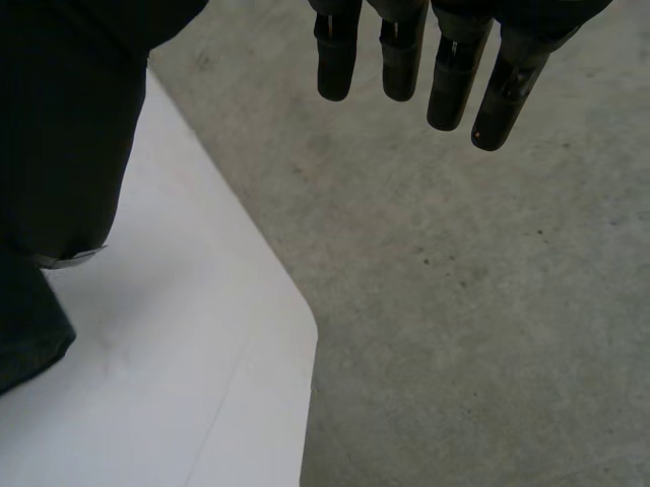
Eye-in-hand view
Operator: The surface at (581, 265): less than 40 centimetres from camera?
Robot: No
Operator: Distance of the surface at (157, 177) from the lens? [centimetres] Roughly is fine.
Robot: 44 centimetres or so.
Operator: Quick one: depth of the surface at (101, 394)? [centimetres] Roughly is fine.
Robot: Close to 25 centimetres.
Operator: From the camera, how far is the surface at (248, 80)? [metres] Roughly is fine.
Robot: Close to 0.58 metres.
